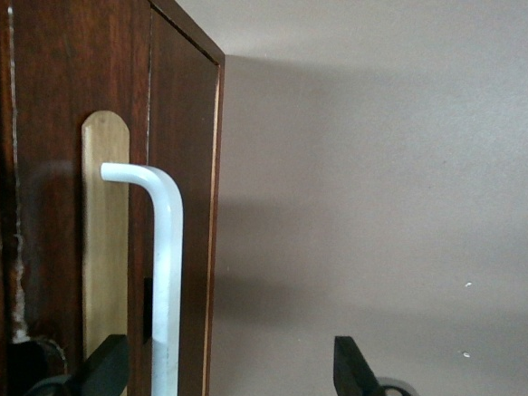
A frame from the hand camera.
Horizontal and vertical move so the jaws point at the white U-shaped bar handle, in millimeters? No need to be exact. Say it as you would aloud.
Left: twenty-eight millimetres and up: eighty millimetres
distance camera the white U-shaped bar handle
Measure in millimeters. No need to be exact. Say it as you would aloud.
One hundred thirty-eight millimetres
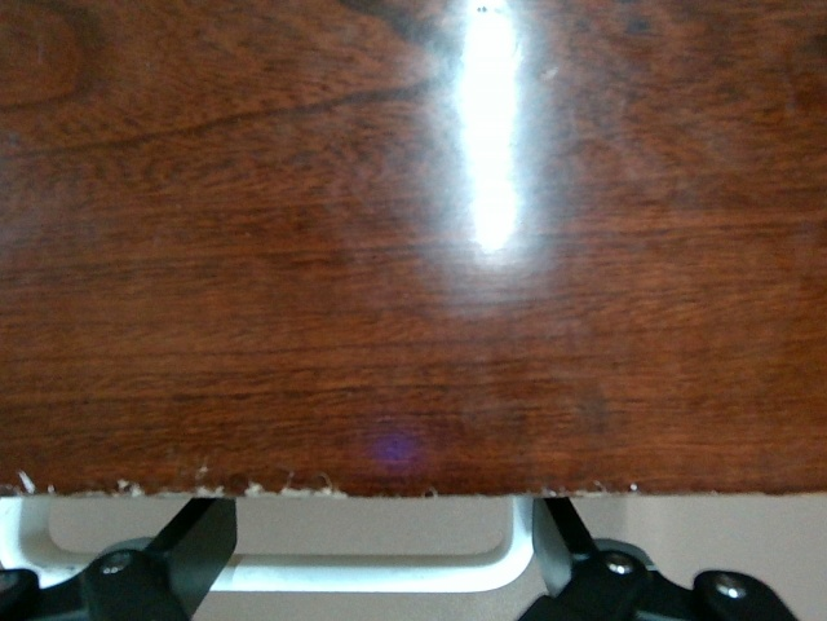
Horizontal and vertical move so the jaws point at the white U-shaped bar handle, in millimeters? No need to be exact. Say it as you would aloud.
Left: one hundred ten millimetres and down: eight millimetres
distance camera the white U-shaped bar handle
Measure in millimeters. No need to be exact. Say it as you would aloud.
One hundred fifty-four millimetres
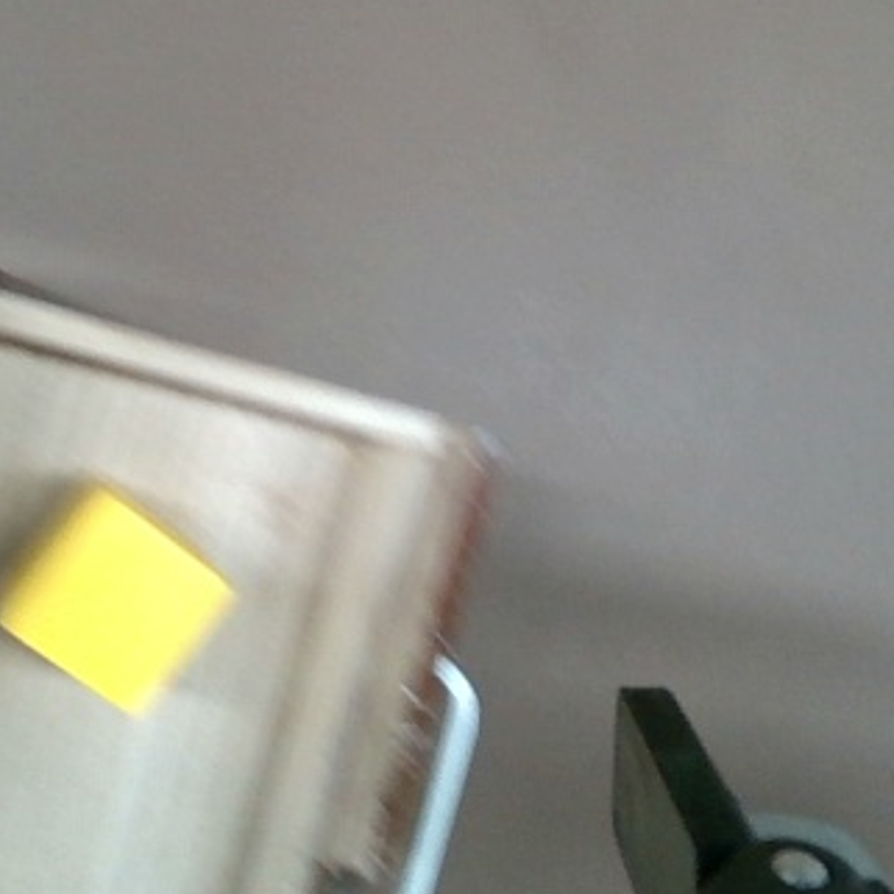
distance camera the yellow block
Measure in millimeters. No need to be exact. Say it as you would aloud.
Three hundred forty-six millimetres
